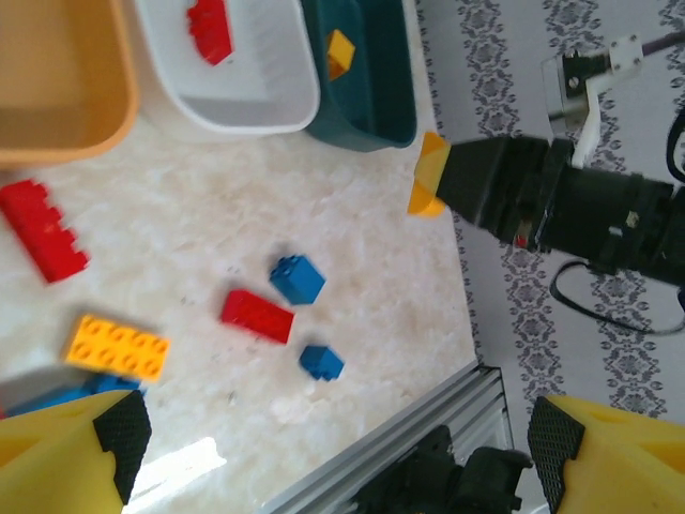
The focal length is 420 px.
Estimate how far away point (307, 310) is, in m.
0.448
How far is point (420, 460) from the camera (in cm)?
52.2
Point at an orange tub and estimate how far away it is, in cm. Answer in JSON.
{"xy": [67, 85], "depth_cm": 29.9}
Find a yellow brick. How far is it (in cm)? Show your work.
Pixel: (103, 345)
Opposite edges: (73, 337), (163, 365)
Size in pixels = √((163 - 73)² + (365 - 337)²) = 94 px
True size ≈ 6.2 cm
Distance from the camera = focal length · true size / size in pixels = 420 · 6.2 / 94 = 27.7 cm
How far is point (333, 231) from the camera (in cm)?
49.0
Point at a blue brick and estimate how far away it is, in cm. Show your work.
Pixel: (298, 281)
Opposite edges: (279, 261), (315, 298)
Size in pixels = √((315 - 279)² + (298 - 261)²) = 52 px
True size ≈ 5.1 cm
Distance from the camera = focal length · true size / size in pixels = 420 · 5.1 / 52 = 41.2 cm
